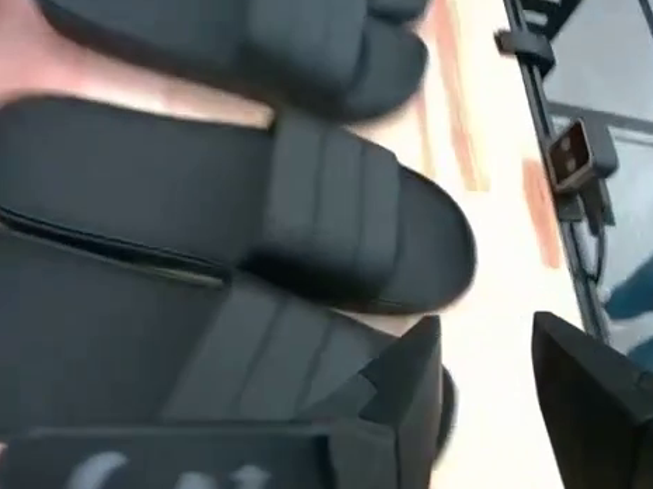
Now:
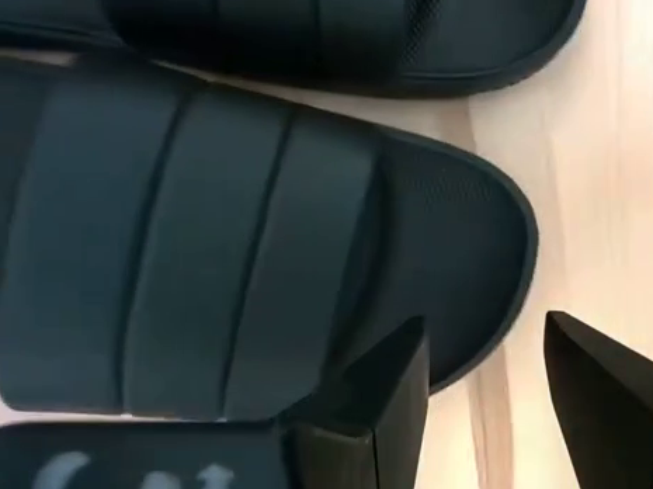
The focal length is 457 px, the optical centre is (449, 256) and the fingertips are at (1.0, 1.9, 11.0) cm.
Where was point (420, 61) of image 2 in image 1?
[392, 291]
